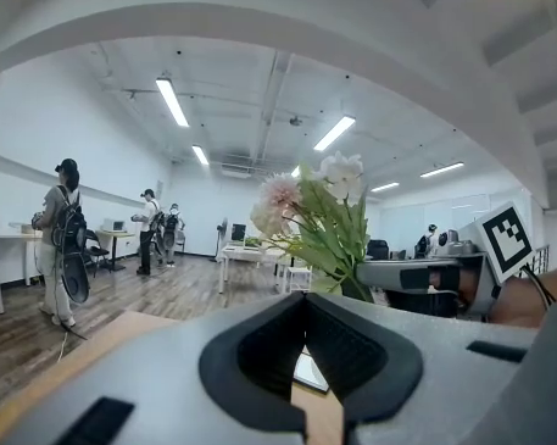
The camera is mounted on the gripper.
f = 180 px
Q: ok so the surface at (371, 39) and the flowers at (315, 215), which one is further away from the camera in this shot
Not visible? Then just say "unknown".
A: surface at (371, 39)
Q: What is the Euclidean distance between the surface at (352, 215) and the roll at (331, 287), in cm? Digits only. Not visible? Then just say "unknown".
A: unknown
